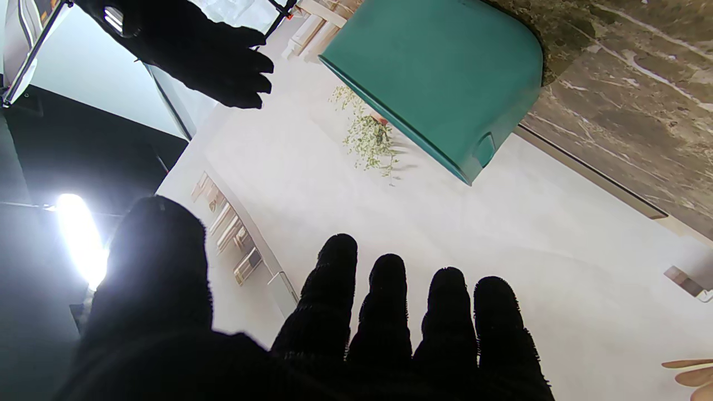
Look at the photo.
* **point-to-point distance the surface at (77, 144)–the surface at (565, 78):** 141 inches
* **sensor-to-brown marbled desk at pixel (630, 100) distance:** 11 inches
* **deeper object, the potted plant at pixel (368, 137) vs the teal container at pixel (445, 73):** the potted plant
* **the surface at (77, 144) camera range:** 104 inches
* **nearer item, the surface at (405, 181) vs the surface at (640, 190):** the surface at (640, 190)
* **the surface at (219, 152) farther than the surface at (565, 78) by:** 29 inches
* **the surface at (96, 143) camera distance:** 108 inches
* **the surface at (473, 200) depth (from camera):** 25 inches
